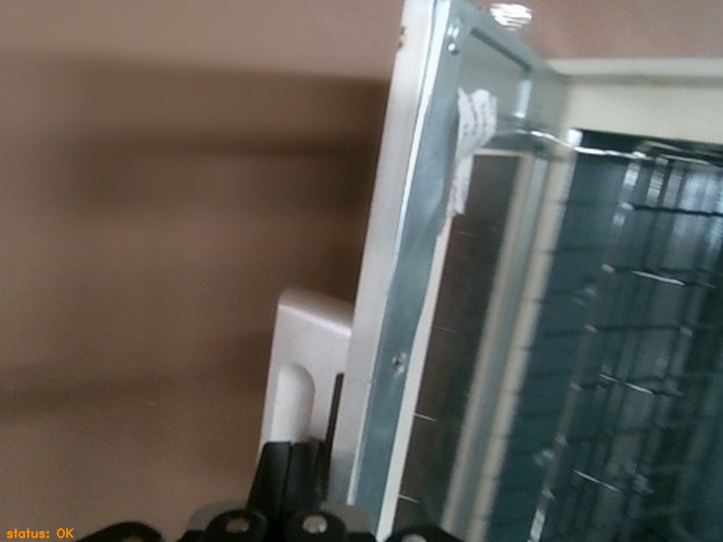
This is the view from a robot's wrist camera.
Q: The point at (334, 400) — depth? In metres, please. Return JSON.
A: {"estimate_m": 0.159}
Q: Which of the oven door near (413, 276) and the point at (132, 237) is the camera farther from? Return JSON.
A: {"estimate": "point at (132, 237)"}
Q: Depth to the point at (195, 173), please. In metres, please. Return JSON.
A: {"estimate_m": 0.234}
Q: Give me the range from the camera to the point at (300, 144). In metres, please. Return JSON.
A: {"estimate_m": 0.253}
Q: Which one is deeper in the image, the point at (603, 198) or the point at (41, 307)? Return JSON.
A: {"estimate": "point at (603, 198)"}
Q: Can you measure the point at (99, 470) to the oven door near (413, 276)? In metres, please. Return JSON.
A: {"estimate_m": 0.182}
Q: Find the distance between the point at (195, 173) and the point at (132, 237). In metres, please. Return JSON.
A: {"estimate_m": 0.035}
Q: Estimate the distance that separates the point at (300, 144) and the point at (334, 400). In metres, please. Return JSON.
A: {"estimate_m": 0.130}
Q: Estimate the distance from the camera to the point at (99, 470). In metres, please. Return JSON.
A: {"estimate_m": 0.249}
